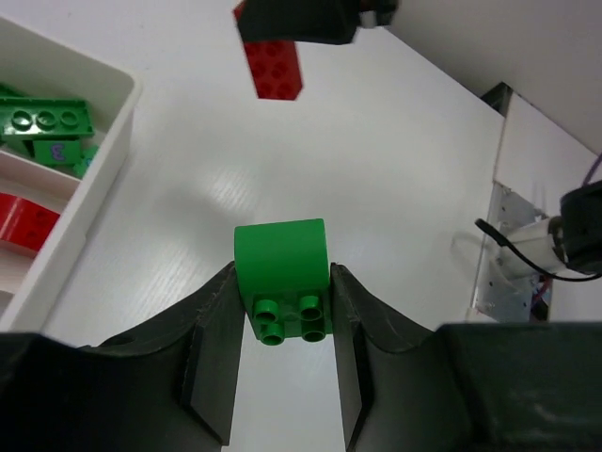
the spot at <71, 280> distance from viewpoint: 30.5 centimeters
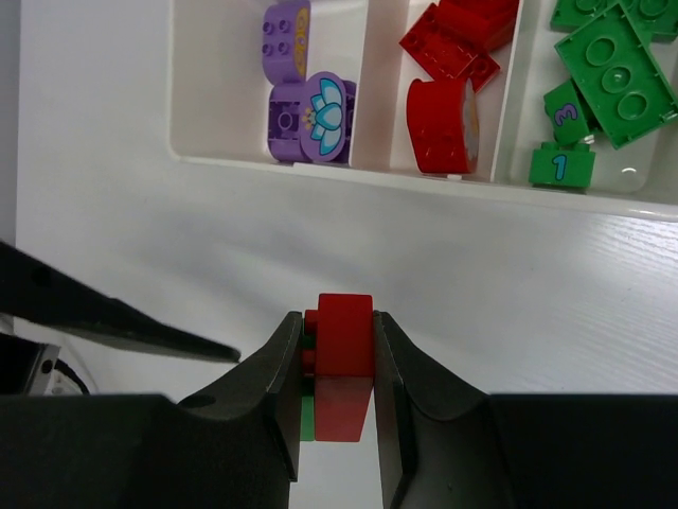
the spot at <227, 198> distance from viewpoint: 39.8 centimeters
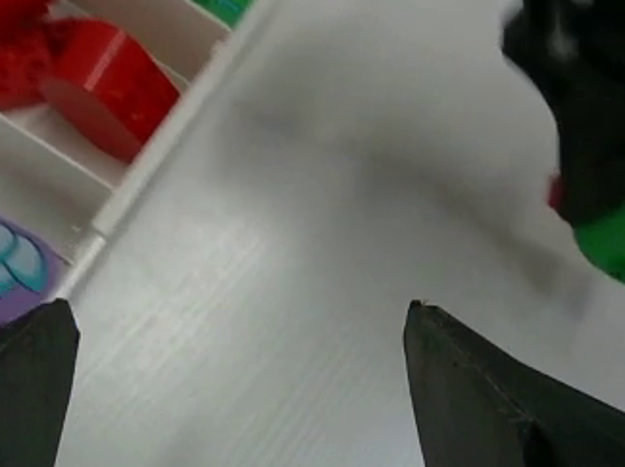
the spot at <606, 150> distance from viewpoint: 31.6 centimeters
